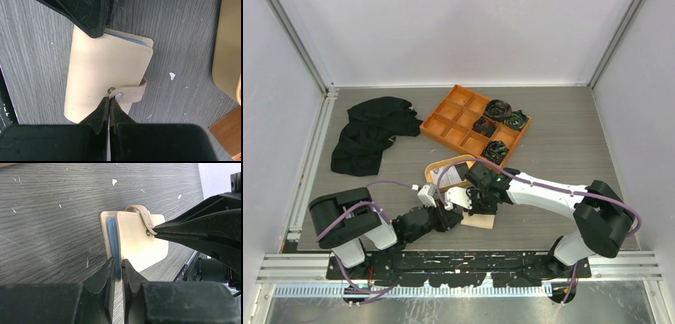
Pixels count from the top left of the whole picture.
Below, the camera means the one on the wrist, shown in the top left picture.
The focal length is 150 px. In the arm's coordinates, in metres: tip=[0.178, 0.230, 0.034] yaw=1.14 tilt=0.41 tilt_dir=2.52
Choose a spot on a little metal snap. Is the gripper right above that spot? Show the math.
Little metal snap: pixel (110, 89)
Where the gripper would land: (107, 87)
Offset right in the image ≈ 0.002 m
Offset up in the image ≈ 0.012 m
Image right, in the arm's axes = (cos(yaw), sin(yaw)) = (cos(1.14), sin(1.14)) = (0.418, 0.909)
Image up, in the arm's axes = (-sin(yaw), cos(yaw)) = (-0.909, 0.418)
Move = offset right · image right + offset up · image up = 0.002 · (0.418, 0.909) + 0.012 · (-0.909, 0.418) = (-0.010, 0.007) m
Goal = tip + move = (0.178, 0.230) + (-0.010, 0.007) = (0.168, 0.237) m
Distance to move = √((-0.010)² + 0.007²) = 0.012 m
Lined up (within 0.02 m)? 0.012 < 0.02, so yes
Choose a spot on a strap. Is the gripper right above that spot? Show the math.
Strap: pixel (132, 92)
Where the gripper would land: (107, 87)
Offset right in the image ≈ 0.023 m
Offset up in the image ≈ 0.010 m (measured in the arm's xy plane; from this camera angle, the point appears below the landing spot)
Image right, in the arm's axes = (cos(yaw), sin(yaw)) = (cos(1.14), sin(1.14)) = (0.418, 0.909)
Image up, in the arm's axes = (-sin(yaw), cos(yaw)) = (-0.909, 0.418)
Move = offset right · image right + offset up · image up = 0.023 · (0.418, 0.909) + 0.010 · (-0.909, 0.418) = (0.001, 0.025) m
Goal = tip + move = (0.178, 0.230) + (0.001, 0.025) = (0.179, 0.255) m
Distance to move = √(0.001² + 0.025²) = 0.025 m
Lined up (within 0.02 m)? 0.025 ≥ 0.02, so no
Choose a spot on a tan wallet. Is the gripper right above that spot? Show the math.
Tan wallet: pixel (98, 63)
Where the gripper would land: (107, 87)
Offset right in the image ≈ -0.009 m
Offset up in the image ≈ 0.039 m
Image right, in the arm's axes = (cos(yaw), sin(yaw)) = (cos(1.14), sin(1.14)) = (0.418, 0.909)
Image up, in the arm's axes = (-sin(yaw), cos(yaw)) = (-0.909, 0.418)
Move = offset right · image right + offset up · image up = -0.009 · (0.418, 0.909) + 0.039 · (-0.909, 0.418) = (-0.039, 0.008) m
Goal = tip + move = (0.178, 0.230) + (-0.039, 0.008) = (0.139, 0.238) m
Distance to move = √((-0.039)² + 0.008²) = 0.040 m
Lined up (within 0.02 m)? 0.040 ≥ 0.02, so no
